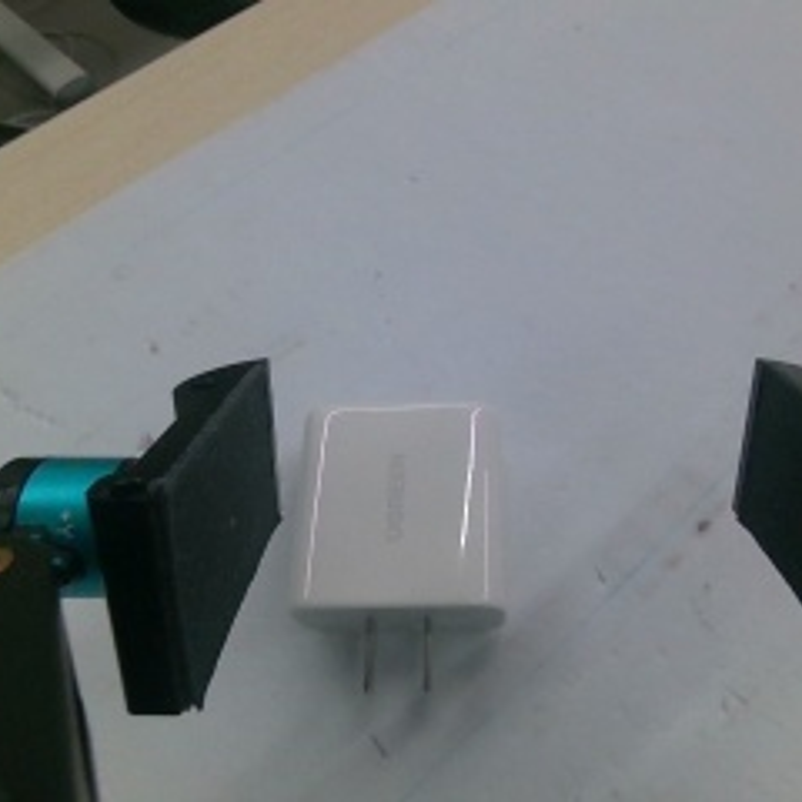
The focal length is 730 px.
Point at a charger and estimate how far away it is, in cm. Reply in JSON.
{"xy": [399, 509], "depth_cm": 16.3}
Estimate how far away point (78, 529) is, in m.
0.071
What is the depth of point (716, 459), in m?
0.194
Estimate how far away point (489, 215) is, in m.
0.237
